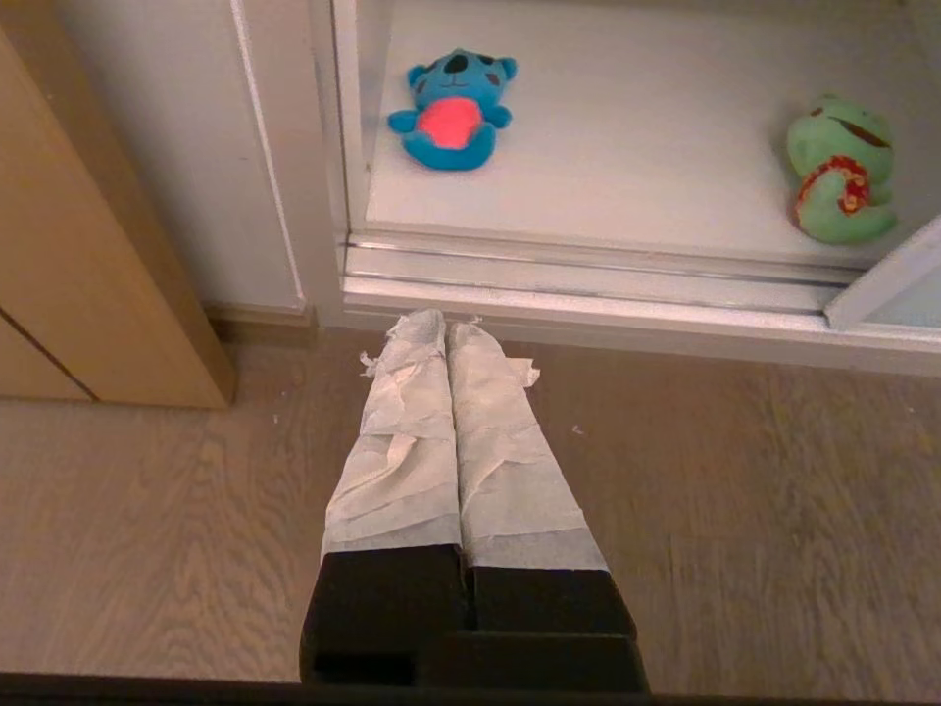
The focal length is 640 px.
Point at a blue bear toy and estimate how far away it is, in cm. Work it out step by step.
Pixel: (459, 116)
Endpoints: (440, 168), (462, 49)
Apparent span = sqrt((462 - 440)^2 + (168 - 49)^2) = 121 px
Actual span ≈ 15.3 cm
Depth = focal length * actual span / apparent span = 640 * 15.3 / 121 = 80.9 cm
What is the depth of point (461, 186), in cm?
78.2
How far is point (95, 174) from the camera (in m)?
0.383
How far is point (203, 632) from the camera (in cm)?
64.3
